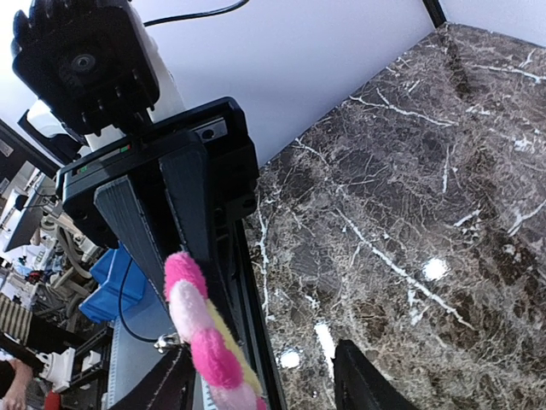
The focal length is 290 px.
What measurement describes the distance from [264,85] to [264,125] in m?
0.096

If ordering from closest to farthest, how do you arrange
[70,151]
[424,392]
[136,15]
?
[136,15] < [424,392] < [70,151]

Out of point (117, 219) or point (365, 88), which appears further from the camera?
point (365, 88)

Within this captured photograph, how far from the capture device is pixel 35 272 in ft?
8.225

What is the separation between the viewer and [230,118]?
0.139m

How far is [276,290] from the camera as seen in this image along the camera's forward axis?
44.5cm

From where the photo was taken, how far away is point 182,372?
76mm

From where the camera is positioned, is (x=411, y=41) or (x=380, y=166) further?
(x=411, y=41)

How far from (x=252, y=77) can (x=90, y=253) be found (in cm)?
112.2

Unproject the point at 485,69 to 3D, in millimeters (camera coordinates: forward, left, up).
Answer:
(389, -405, 249)

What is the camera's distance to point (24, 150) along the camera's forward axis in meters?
0.559

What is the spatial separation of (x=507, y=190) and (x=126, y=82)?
402 millimetres

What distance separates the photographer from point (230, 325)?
0.101 metres

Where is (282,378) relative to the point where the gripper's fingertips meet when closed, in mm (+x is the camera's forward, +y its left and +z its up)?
(250, -23, -179)

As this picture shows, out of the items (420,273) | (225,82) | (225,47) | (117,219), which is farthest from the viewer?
(225,82)

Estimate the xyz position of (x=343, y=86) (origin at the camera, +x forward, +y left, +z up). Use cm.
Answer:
(64.2, -18.7, 28.3)

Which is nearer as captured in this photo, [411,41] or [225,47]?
[225,47]

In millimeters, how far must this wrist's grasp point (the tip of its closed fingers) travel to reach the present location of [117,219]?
77

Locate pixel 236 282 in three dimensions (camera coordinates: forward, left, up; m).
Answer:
(0.511, 0.051, -0.138)

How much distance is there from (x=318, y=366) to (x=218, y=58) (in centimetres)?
58.6

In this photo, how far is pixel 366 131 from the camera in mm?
519

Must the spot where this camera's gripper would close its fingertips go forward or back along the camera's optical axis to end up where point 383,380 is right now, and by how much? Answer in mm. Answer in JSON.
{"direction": "back", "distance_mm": 29}

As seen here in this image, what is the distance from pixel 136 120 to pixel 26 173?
4825 millimetres

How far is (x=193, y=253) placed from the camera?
10.3cm

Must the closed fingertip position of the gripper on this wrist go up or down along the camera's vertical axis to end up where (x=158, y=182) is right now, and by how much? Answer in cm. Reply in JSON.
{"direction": "up", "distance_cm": 6.2}

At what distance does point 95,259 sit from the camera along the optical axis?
123.1 cm
